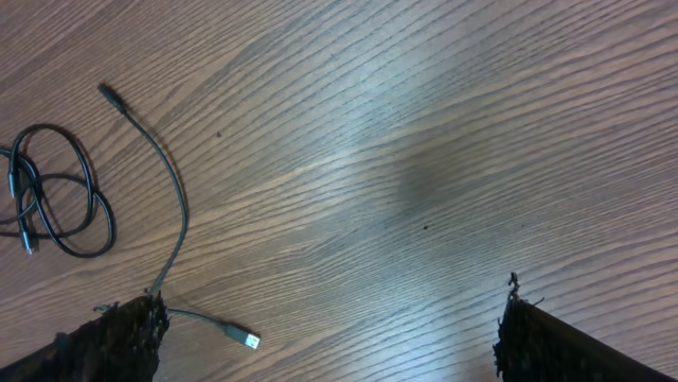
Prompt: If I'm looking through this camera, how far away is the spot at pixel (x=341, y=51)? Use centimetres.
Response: 29.4 centimetres

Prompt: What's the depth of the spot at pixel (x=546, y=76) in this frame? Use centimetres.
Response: 27.0 centimetres

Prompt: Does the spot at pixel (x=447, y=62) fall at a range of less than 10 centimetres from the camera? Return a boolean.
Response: False

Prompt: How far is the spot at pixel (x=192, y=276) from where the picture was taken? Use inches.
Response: 14.5 inches

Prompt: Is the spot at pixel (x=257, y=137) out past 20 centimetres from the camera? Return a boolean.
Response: True

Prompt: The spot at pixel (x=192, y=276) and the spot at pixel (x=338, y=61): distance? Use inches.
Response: 10.5 inches

